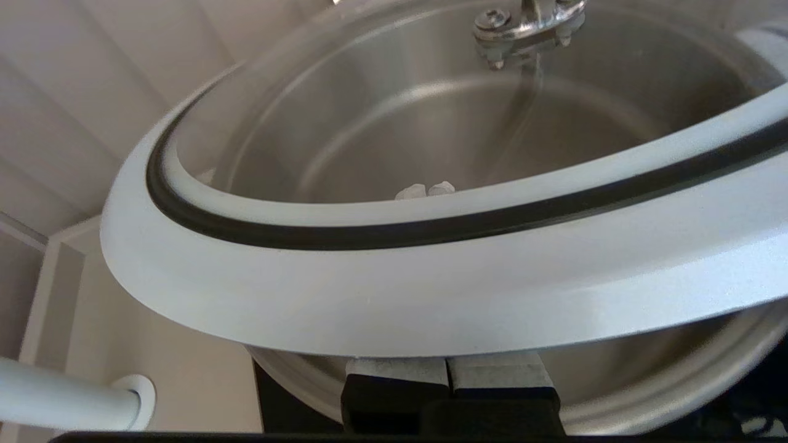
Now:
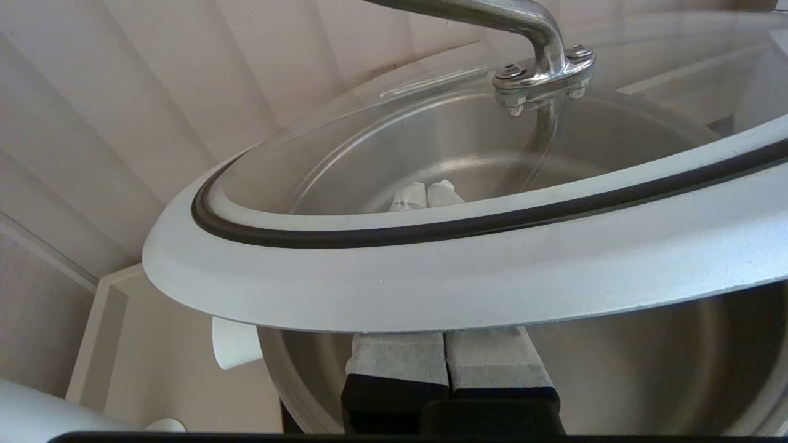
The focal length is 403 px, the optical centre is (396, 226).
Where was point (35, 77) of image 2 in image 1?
out of view
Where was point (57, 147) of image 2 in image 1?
out of view
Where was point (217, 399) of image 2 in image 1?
[185, 351]
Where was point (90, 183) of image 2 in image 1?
[19, 128]
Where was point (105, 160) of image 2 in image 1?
[32, 101]
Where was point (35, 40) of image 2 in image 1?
out of view
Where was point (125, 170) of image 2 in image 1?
[59, 112]
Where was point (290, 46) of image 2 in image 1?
out of view
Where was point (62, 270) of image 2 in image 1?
[3, 229]
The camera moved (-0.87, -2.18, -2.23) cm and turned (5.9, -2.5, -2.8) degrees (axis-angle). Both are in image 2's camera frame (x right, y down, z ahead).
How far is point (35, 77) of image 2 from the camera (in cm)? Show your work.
In image 1: out of view, so can't triangulate
Depth by eye: about 32.4 cm
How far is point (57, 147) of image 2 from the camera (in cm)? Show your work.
In image 1: out of view, so can't triangulate
Depth by eye: about 36.7 cm
